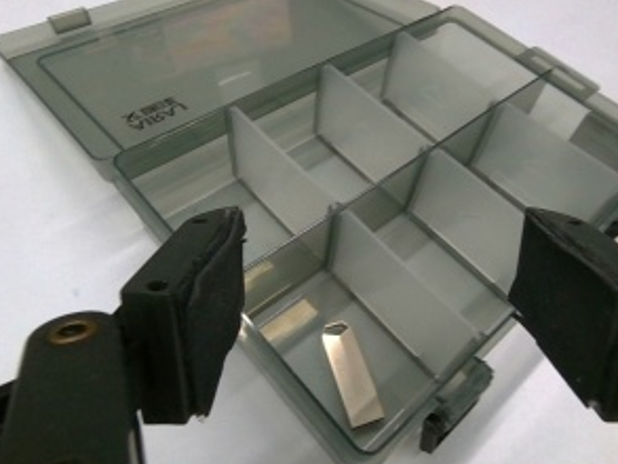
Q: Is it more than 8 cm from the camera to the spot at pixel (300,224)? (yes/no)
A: yes
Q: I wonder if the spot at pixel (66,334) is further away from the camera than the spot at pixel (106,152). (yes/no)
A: no
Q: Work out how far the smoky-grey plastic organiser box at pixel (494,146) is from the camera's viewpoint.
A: 21.0 cm
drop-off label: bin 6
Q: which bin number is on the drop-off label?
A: bin 6
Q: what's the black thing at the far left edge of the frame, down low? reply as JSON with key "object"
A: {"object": "gripper finger"}
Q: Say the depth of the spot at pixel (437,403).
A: 12.3 cm
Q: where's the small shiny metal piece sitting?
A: It's in the front compartment of the clear grey organiser box.
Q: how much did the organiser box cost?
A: can't tell from the photo
